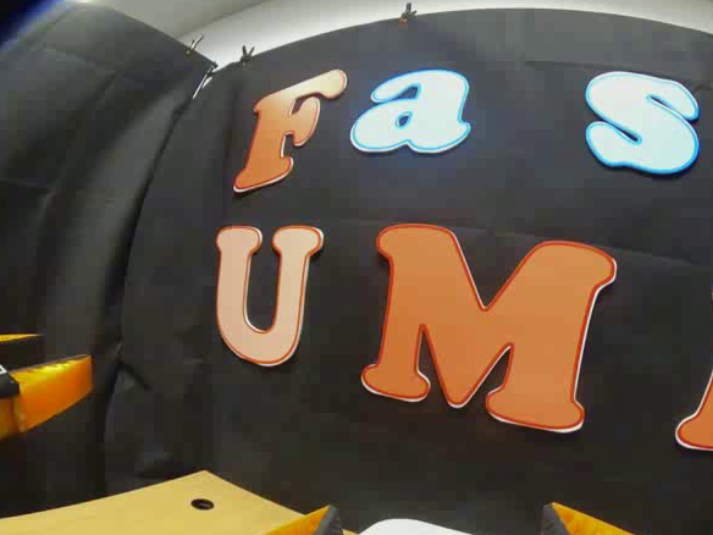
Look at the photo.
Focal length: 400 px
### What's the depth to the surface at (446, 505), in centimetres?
50.3 centimetres.

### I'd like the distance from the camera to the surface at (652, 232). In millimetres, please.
413 millimetres.

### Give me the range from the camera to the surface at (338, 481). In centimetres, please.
61.6 centimetres.

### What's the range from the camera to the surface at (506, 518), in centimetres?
44.7 centimetres.

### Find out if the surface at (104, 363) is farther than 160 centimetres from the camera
No.

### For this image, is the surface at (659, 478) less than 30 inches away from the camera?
Yes.

